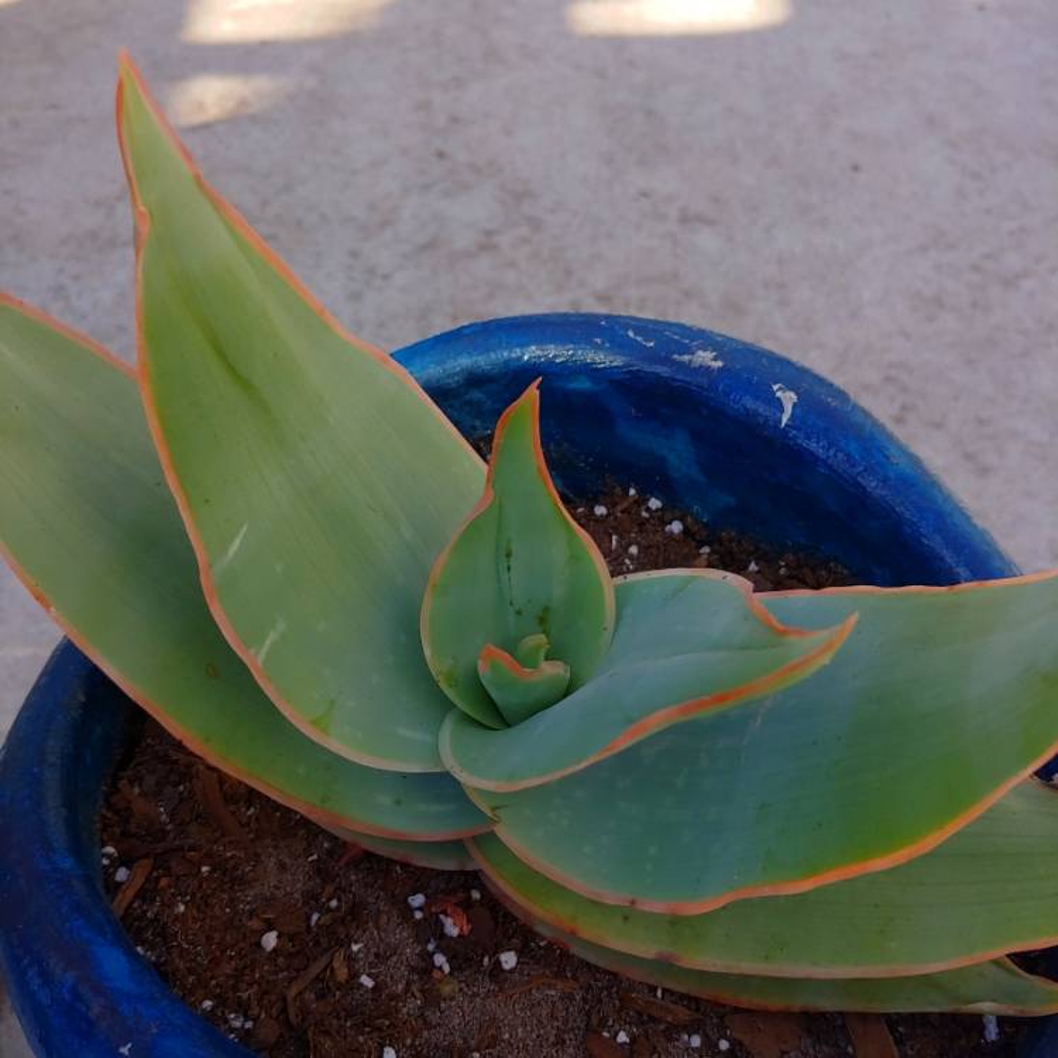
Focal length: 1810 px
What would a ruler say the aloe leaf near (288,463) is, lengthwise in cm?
About 21.7 cm.

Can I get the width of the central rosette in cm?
About 5.4 cm.

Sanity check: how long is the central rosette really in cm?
About 10.1 cm.

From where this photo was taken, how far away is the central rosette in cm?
About 54.5 cm.

